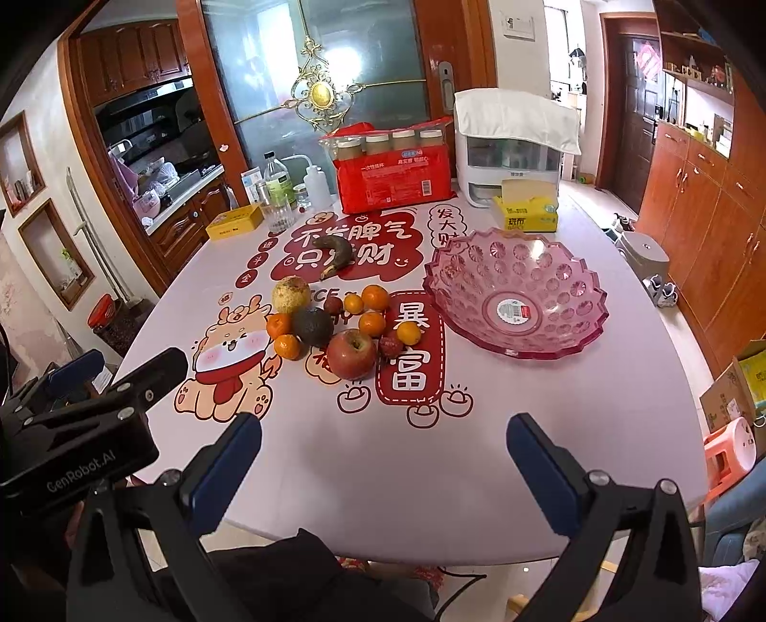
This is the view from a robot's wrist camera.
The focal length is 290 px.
The way the red apple must go, vertically in the frame, to land at the blackened banana is up.
the red apple is the destination; in depth from the camera, the blackened banana goes closer
